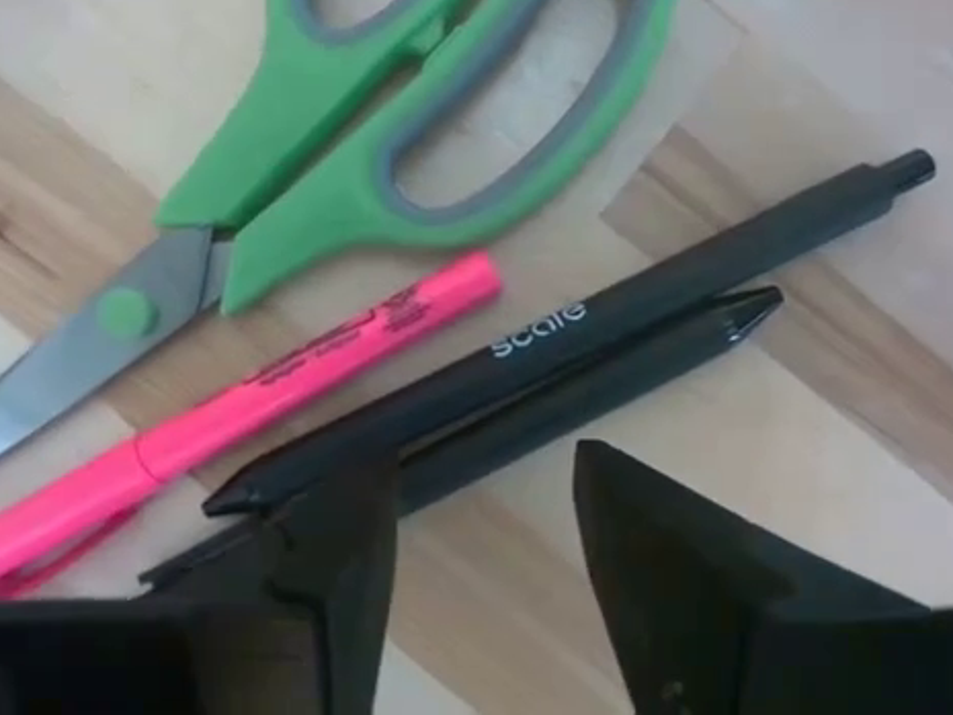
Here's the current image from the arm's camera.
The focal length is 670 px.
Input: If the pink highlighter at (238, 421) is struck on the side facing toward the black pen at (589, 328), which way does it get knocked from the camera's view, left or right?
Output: left
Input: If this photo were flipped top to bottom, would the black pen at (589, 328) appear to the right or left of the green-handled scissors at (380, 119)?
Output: right
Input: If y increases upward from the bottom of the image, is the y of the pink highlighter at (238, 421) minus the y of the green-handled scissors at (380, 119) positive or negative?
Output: negative
